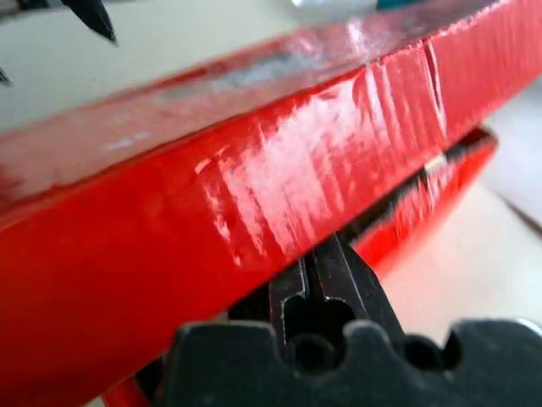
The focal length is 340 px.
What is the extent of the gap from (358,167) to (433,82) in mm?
34

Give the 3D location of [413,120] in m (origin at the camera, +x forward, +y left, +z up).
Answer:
(0.085, -0.038, 0.021)

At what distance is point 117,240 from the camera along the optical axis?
2.80 inches

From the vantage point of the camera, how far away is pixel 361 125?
0.250ft

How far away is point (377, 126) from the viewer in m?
0.08

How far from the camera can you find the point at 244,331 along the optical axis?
0.06 meters

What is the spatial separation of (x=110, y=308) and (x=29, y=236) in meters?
0.02

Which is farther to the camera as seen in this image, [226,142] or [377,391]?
[226,142]

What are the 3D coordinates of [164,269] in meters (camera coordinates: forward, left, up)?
(0.074, 0.023, -0.015)

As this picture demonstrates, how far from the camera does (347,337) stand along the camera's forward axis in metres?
0.06

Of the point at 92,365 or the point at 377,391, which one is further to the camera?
the point at 92,365

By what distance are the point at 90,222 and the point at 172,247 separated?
18 millimetres

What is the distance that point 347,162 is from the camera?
75 millimetres

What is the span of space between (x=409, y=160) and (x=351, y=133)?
0.02m

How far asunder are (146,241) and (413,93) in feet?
0.24

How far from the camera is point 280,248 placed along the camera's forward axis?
70mm

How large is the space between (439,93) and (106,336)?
0.331ft

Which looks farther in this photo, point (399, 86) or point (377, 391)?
point (399, 86)

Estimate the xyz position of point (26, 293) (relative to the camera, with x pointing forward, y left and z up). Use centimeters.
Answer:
(6.4, 4.6, -1.8)

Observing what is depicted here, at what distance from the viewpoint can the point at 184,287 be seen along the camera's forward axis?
0.07 metres

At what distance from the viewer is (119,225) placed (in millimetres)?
71
